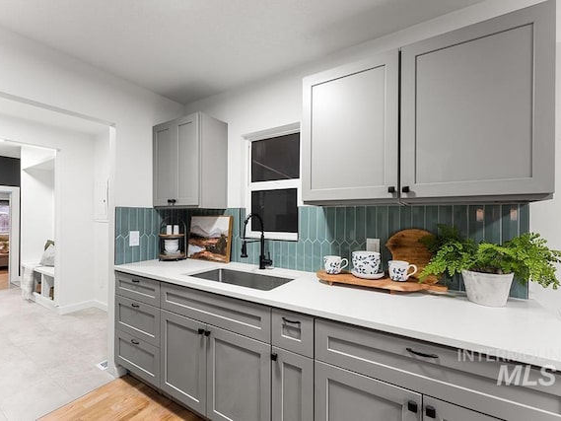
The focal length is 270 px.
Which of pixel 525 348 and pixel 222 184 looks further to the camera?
pixel 222 184

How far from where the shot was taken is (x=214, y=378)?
1.63 metres

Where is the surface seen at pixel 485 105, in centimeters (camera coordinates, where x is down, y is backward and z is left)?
(-48, -118, -92)

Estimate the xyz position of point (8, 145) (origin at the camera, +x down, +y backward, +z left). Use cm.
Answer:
(-103, -435, 428)

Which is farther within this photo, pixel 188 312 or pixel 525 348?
pixel 188 312

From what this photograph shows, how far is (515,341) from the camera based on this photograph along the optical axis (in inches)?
34.8

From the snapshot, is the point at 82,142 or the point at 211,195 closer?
the point at 211,195

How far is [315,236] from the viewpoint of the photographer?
2.03 metres

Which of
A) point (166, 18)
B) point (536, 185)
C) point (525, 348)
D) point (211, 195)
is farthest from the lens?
point (211, 195)

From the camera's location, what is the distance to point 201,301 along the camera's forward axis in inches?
66.4

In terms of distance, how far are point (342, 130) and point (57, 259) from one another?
13.5ft

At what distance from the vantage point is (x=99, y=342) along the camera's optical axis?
2.89 m

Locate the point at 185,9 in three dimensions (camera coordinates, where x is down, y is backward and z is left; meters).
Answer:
(-1.16, -1.56, 0.54)

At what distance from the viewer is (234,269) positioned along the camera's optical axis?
2.21 metres

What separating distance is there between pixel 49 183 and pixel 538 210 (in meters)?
6.43

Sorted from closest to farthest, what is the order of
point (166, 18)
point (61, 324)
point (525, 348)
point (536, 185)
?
point (525, 348), point (536, 185), point (166, 18), point (61, 324)

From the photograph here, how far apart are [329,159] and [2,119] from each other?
13.0ft

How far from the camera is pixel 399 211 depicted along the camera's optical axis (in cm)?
169

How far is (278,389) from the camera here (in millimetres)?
1360

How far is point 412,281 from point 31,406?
2688 millimetres

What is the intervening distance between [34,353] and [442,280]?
363 cm

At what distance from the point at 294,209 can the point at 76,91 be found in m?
1.90

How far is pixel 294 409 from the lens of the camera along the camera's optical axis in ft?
4.31
